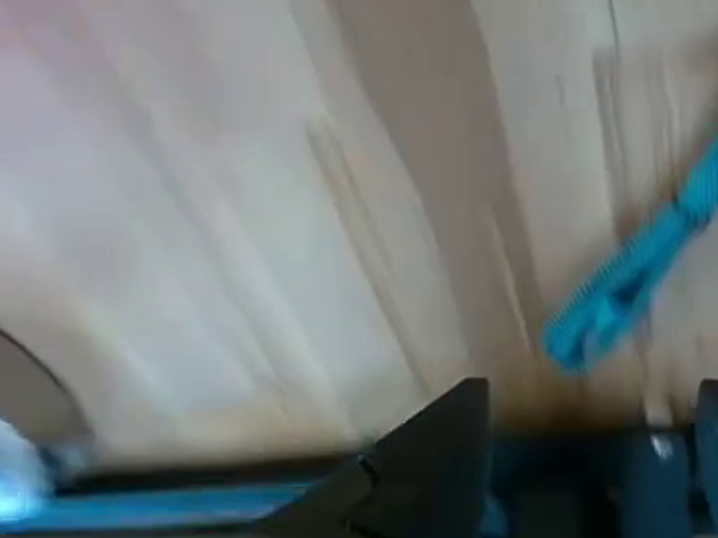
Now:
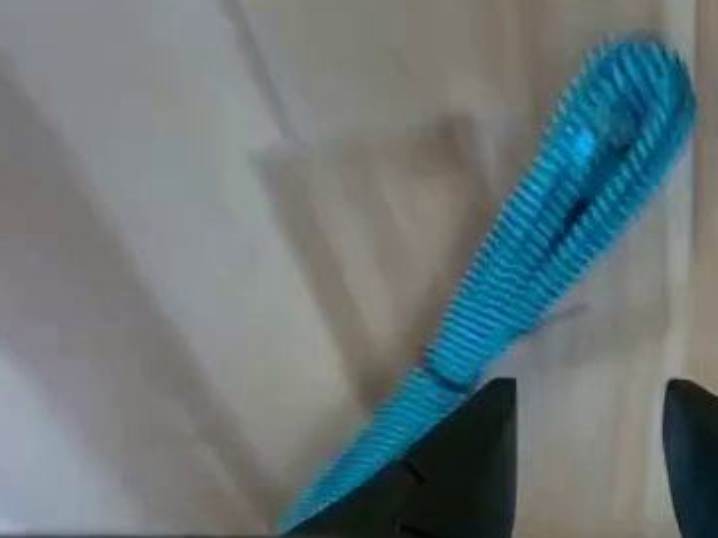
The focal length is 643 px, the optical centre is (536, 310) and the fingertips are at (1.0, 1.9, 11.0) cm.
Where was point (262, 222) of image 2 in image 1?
[584, 98]
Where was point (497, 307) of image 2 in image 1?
out of view
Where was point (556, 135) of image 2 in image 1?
out of view
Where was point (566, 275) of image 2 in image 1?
out of view
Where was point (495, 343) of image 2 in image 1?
out of view
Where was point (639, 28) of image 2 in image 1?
out of view
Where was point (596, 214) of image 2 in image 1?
out of view
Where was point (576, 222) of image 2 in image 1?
out of view
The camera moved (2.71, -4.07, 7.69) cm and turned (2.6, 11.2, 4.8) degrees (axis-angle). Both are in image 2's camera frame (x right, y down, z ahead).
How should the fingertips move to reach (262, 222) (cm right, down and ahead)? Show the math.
Same point in image 1: (584, 98)
Lens distortion: small
Without the rotation = (584, 98) rotated by (-2.6, -11.2, -4.8) degrees = (442, 131)
Disparity in x = 442 - 262 = 180 px
Pixels from centre = 442 - 536 = -94 px
Depth = (focal length * move right - pixels from centre * move ahead) / disparity = (643 * 2.71 - (-94) * 7.69) / 180 = (1742.53 - (-722.86)) / 180 = 2465.39 / 180 = 13.7 cm
Right of the camera = (x - centre x) * depth / focal length = (262 - 536) * 13.7 / 643 = -5.8 cm
Down from the camera = (y - centre y) * depth / focal length = (222 - 310) * 13.7 / 643 = -1.9 cm
From the fingertips = (right, down, depth) - fingertips = (-5.8, -1.9, 13.7) - (1.0, 1.9, 11.0) = (-6.8, -3.8, 2.7) cm
Between the fingers? no
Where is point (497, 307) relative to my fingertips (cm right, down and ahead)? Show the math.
Same point in image 1: out of view, so can't triangulate
Depth: about 14.2 cm
Right of the camera = (x - centre x) * depth / focal length = (497 - 536) * 14.2 / 643 = -0.9 cm
Down from the camera = (y - centre y) * depth / focal length = (307 - 310) * 14.2 / 643 = -0.1 cm
From the fingertips = (right, down, depth) - fingertips = (-0.9, -0.1, 14.2) - (1.0, 1.9, 11.0) = (-1.9, -2.0, 3.2) cm
Between the fingers? no
